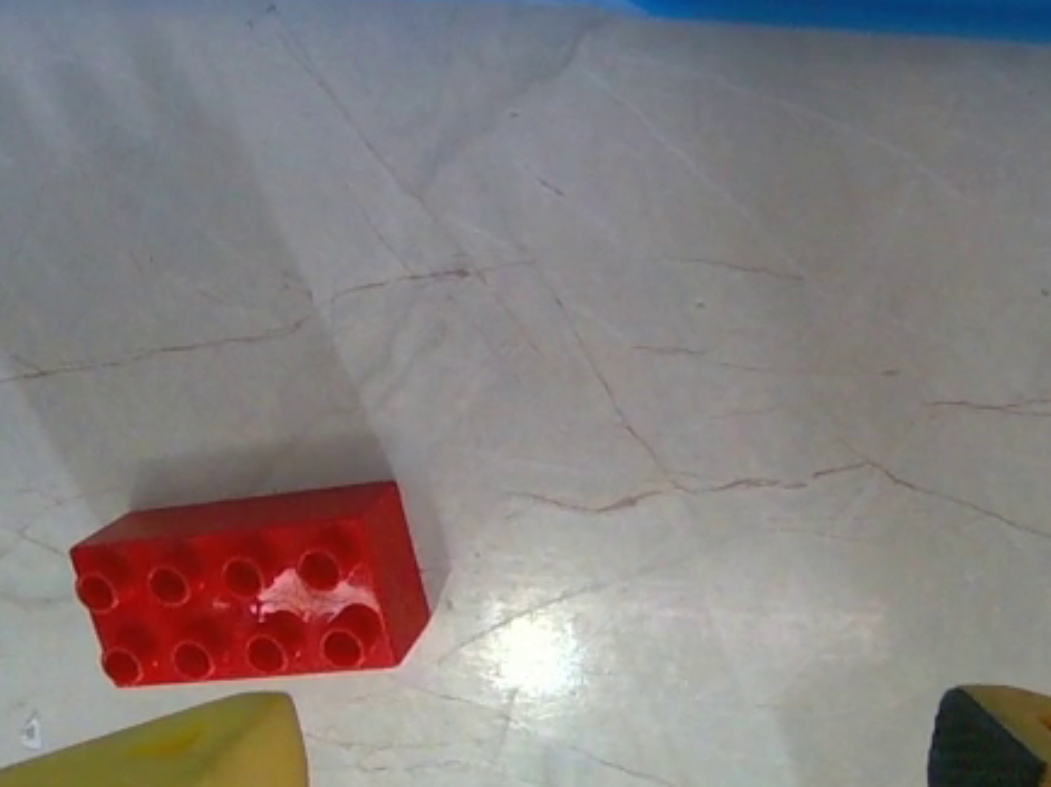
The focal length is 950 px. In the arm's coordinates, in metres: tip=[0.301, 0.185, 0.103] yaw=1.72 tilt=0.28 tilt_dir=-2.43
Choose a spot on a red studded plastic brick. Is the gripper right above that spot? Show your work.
Red studded plastic brick: pixel (289, 584)
Where the gripper would land: (689, 464)
Offset right in the image ≈ -0.074 m
Offset up in the image ≈ -0.021 m
Image right, in the arm's axes = (cos(yaw), sin(yaw)) = (cos(1.72), sin(1.72)) = (-0.149, 0.989)
Image up, in the arm's axes = (-sin(yaw), cos(yaw)) = (-0.989, -0.149)
Move = offset right · image right + offset up · image up = -0.074 · (-0.149, 0.989) + (-0.021) · (-0.989, -0.149) = (0.032, -0.070) m
New position = tip + move = (0.301, 0.185) + (0.032, -0.070) = (0.333, 0.115) m
Distance to move = √(0.032² + (-0.070)²) = 0.077 m
Lined up (within 0.02 m)? 0.077 ≥ 0.02, so no
